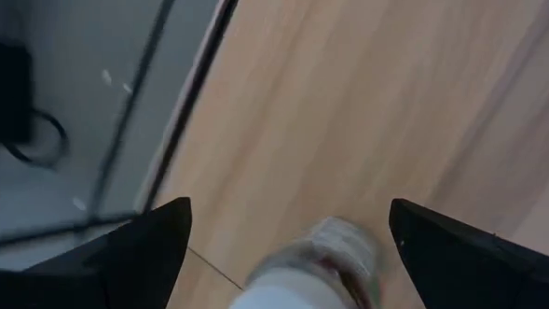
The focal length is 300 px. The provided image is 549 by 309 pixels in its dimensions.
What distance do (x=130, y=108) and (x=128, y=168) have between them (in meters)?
0.298

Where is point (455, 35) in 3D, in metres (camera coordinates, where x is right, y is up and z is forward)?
(0.110, 0.072, 0.186)

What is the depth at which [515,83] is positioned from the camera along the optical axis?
0.694ft

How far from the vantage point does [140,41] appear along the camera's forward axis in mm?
1483

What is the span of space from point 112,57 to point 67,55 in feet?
1.186

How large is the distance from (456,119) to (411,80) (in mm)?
36

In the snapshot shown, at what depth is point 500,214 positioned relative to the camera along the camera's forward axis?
0.212 meters

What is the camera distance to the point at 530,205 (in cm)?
20.6

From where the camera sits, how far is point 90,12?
162.1 cm

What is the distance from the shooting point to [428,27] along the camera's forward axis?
192mm

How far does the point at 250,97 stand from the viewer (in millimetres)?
241

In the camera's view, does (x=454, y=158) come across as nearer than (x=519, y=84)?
Yes

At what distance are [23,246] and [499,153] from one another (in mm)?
2409

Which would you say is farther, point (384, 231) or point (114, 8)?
point (114, 8)

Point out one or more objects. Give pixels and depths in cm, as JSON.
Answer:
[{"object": "bottle", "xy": [290, 286], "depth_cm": 11.6}]

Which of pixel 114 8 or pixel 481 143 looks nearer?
pixel 481 143

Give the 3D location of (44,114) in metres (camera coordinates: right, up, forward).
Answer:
(-1.352, 0.236, 1.739)

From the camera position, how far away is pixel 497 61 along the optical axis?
178 mm
